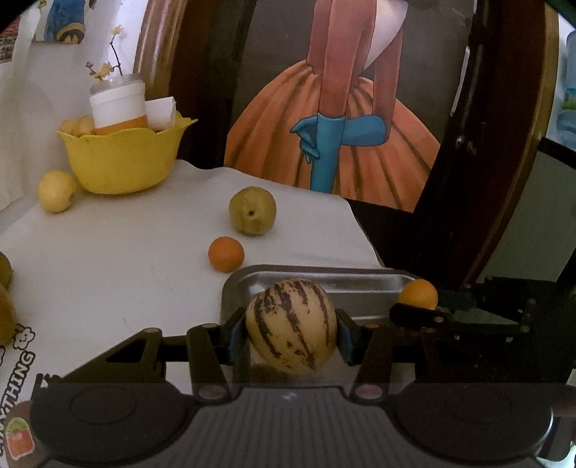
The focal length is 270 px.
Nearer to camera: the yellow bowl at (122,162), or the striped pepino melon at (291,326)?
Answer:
The striped pepino melon.
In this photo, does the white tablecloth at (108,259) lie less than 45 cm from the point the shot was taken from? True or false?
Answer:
True.
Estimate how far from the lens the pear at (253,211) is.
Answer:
27.5 cm.
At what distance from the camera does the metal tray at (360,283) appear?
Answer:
25.1 cm.
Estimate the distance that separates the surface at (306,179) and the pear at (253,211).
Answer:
47.8 cm.
